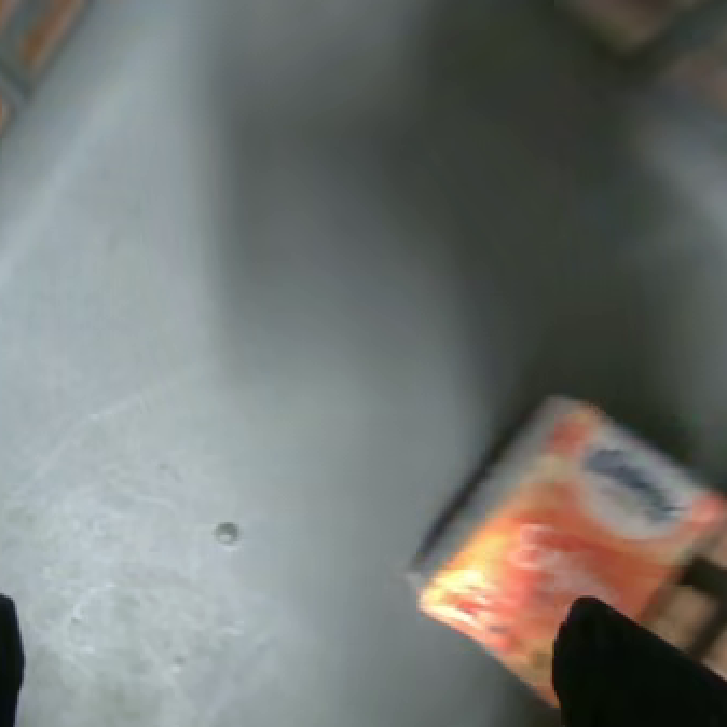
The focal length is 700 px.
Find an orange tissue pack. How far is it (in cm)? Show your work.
Pixel: (583, 525)
Opposite edges: (482, 643), (647, 444)
Apparent size = √((647 − 482)² + (643 − 444)²) = 259 px
Actual size ≈ 7.0 cm
Depth = focal length × actual size / apparent size = 700 × 7.0 / 259 = 18.9 cm
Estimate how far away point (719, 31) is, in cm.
17.3
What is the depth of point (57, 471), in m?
0.21
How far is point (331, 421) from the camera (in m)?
0.21
